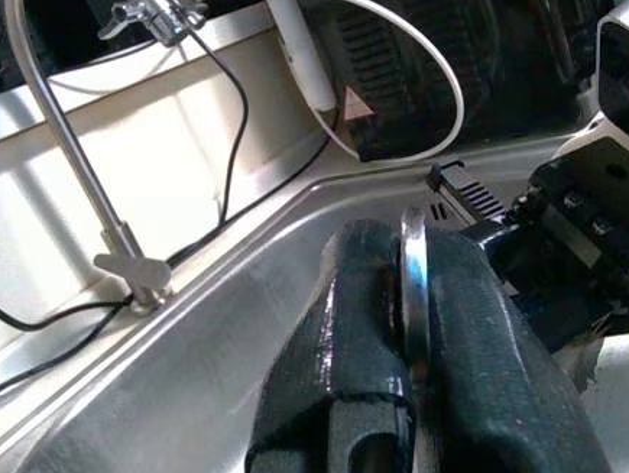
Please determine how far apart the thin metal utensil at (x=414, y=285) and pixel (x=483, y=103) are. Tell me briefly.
Roughly 60.3cm.

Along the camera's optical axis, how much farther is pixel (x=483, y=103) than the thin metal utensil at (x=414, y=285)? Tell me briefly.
Approximately 55.7cm.

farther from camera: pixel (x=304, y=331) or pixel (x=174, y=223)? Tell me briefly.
That would be pixel (x=174, y=223).

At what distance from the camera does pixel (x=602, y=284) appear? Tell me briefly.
I'd estimate 16.2cm.

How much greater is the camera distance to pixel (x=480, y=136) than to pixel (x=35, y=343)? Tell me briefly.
8.8cm.

